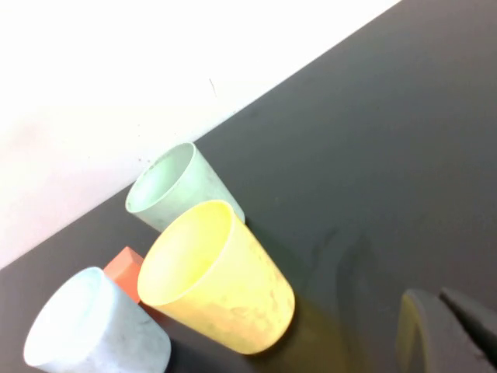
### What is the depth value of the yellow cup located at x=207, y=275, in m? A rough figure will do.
0.26

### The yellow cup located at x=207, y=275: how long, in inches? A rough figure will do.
4

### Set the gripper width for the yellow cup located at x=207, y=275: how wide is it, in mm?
68

